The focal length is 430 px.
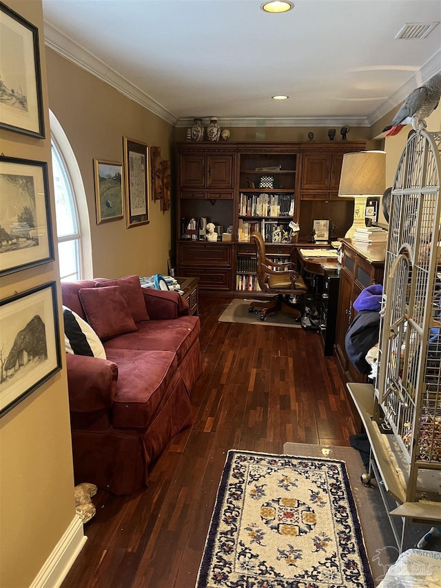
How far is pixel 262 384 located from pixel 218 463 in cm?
112

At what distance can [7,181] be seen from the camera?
1.29 m

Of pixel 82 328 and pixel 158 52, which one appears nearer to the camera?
pixel 82 328

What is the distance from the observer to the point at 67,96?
3.10m

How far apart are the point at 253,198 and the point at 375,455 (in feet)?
16.1

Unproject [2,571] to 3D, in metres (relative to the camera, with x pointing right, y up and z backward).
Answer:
(-0.67, -0.85, -1.32)

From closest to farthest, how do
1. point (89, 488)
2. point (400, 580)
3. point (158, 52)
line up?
point (400, 580), point (89, 488), point (158, 52)

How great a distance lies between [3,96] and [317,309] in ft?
13.9

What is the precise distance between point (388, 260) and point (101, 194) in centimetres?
257

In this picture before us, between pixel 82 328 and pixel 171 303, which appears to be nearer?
pixel 82 328

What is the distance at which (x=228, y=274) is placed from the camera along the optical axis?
20.5 feet

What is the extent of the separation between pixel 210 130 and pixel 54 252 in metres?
4.87

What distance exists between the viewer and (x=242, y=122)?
240 inches

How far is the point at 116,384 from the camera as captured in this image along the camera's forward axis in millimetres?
2164

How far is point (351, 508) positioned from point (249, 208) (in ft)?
15.4

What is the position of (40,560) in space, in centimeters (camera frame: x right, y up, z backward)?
(-64, -95, -154)

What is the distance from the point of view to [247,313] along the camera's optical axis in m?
5.51

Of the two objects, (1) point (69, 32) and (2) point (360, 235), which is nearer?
(1) point (69, 32)

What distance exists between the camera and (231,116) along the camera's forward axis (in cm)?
597

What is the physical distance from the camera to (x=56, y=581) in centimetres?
163

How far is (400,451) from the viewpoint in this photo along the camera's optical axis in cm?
179

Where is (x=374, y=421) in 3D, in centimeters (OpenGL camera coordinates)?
(71, -59, -201)

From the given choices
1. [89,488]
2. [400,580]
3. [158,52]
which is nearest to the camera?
[400,580]
